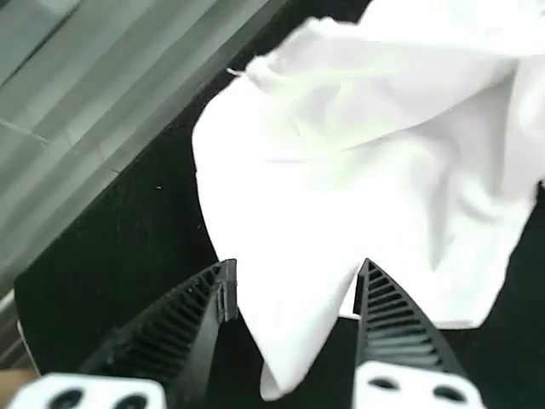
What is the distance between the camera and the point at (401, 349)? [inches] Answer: Around 3.3 in
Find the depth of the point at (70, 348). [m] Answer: Around 0.201 m
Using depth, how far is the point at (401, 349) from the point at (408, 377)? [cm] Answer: Around 1.0 cm
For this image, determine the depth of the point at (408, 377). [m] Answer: Around 0.075 m
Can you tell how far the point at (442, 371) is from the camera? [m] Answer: Around 0.079 m
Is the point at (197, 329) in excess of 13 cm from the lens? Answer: No
